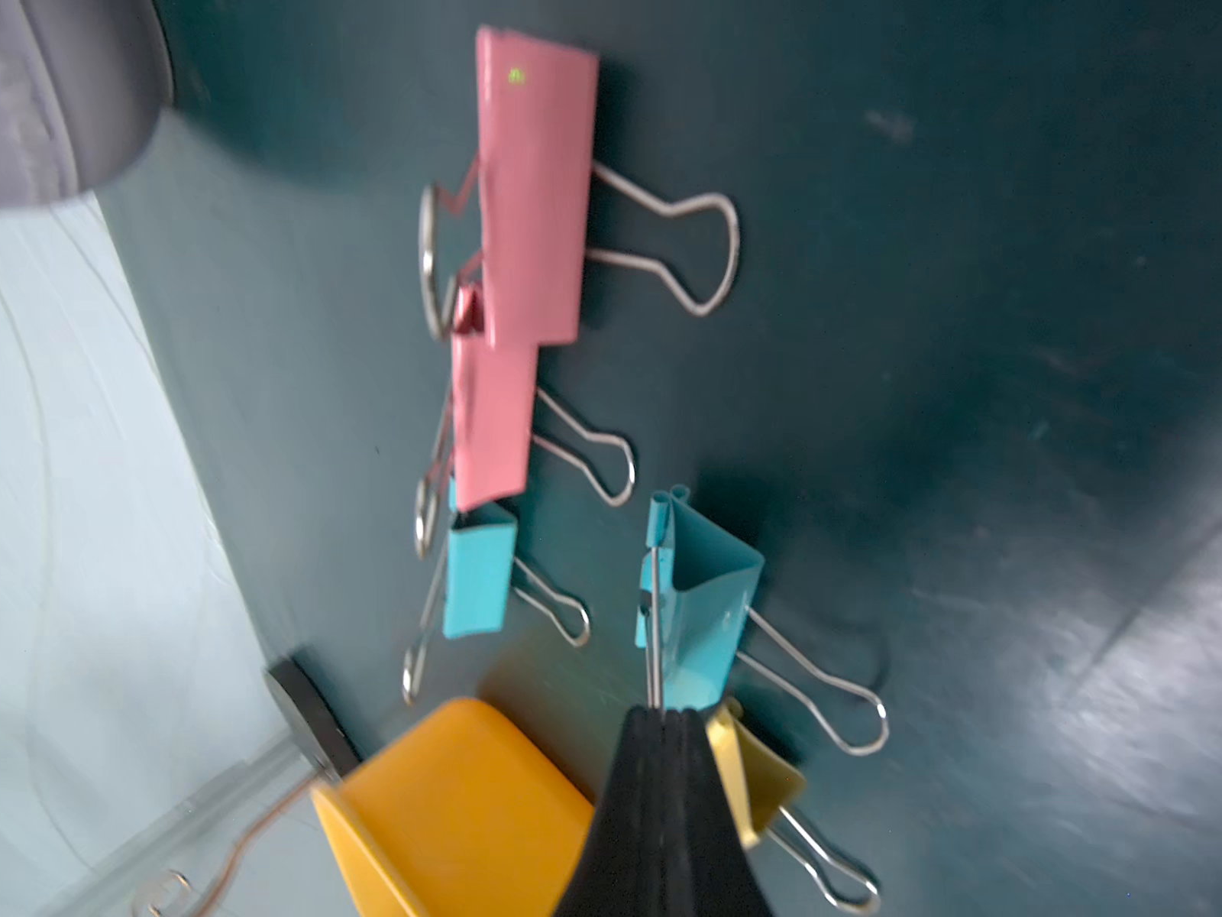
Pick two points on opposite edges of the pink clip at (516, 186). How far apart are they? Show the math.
Physical size ≈ 2.1 cm
Endpoints: (478, 187), (588, 185)
Size in pixels = sqrt((588 - 478)^2 + (187 - 185)^2) = 110 px
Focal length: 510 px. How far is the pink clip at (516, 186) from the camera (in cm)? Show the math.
Distance from the camera = focal length * physical size / size in pixels = 510 * 2.1 / 110 = 9.7 cm
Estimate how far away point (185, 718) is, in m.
0.598
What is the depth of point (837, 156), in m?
0.079
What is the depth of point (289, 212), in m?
0.185
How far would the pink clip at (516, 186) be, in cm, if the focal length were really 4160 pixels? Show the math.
Distance from the camera = focal length * physical size / size in pixels = 4160 * 2.1 / 110 = 79.4 cm
